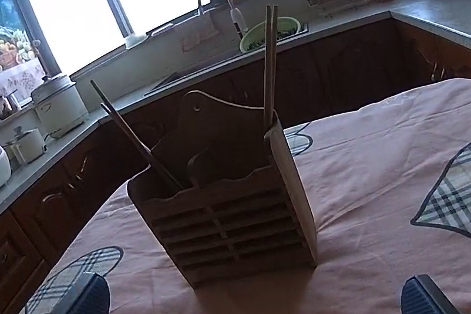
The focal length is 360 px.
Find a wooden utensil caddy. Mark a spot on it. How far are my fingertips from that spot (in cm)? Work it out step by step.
Where the fingertips would meet: at (255, 271), depth ≈ 12.9 cm
Wooden utensil caddy: at (244, 218), depth ≈ 33.0 cm
Ahead = object depth − fingertip depth = 33.0 − 12.9 = 20.1 cm
Right of the fingertips ≈ -0.9 cm
Down from the fingertips ≈ 0.6 cm
Total distance = √(ahead² + right² + down²) = √(20.1² + (-0.9)² + 0.6²) = 20.1 cm
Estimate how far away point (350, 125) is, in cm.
59.3
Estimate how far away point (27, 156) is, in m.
1.45
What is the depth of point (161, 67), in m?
2.10
